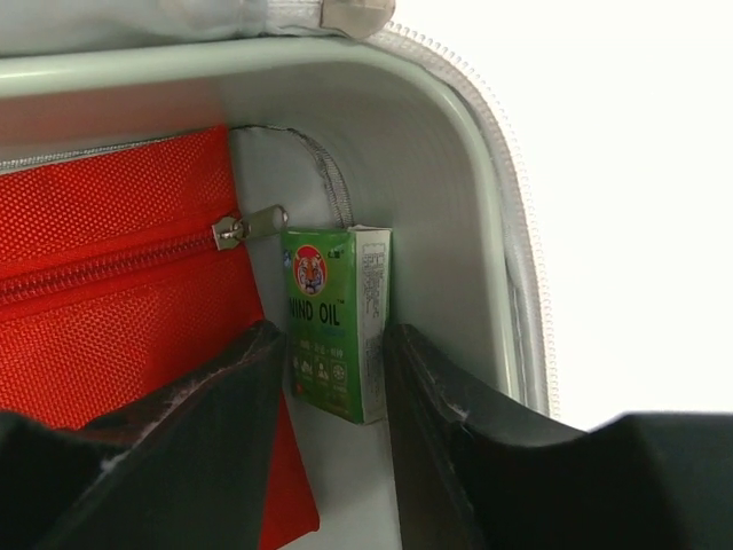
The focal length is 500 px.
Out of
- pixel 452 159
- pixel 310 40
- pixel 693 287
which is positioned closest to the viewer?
pixel 310 40

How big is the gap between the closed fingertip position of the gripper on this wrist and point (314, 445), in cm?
4.5

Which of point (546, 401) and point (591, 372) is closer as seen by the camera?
point (546, 401)

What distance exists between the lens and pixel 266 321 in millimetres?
141

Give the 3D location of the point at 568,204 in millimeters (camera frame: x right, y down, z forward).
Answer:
(92, -32, 229)

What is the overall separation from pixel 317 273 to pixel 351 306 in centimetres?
1.4

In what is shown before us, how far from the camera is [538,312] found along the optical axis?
113mm

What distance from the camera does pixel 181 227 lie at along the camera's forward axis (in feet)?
0.42

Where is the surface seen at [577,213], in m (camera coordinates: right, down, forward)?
(0.097, -0.028, 0.232)

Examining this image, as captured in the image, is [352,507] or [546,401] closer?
[546,401]

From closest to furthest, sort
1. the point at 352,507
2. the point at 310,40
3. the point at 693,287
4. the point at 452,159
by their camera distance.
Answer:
the point at 310,40 → the point at 452,159 → the point at 352,507 → the point at 693,287

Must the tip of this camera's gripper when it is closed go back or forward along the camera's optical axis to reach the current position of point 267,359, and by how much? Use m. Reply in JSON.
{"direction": "back", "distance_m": 0.029}

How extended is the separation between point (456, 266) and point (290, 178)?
0.220ft

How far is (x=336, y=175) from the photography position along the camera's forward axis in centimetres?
16.4

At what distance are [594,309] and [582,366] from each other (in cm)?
2.8

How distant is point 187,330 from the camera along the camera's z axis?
0.13 meters

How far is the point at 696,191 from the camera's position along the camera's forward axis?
0.27 m

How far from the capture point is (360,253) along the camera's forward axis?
0.14 metres

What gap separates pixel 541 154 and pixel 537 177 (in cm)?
1.0

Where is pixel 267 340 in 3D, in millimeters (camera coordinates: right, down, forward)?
(-25, 17, 125)

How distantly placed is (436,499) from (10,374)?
101 millimetres

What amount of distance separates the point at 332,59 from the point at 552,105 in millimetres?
159

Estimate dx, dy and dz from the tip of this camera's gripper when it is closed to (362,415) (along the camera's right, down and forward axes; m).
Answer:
(0.009, 0.023, -0.005)

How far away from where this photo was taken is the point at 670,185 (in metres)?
0.26

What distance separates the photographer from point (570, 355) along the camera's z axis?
23.9 centimetres

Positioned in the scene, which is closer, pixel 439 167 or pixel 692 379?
pixel 439 167

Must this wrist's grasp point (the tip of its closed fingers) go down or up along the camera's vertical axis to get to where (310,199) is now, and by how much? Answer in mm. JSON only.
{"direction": "up", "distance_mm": 42}
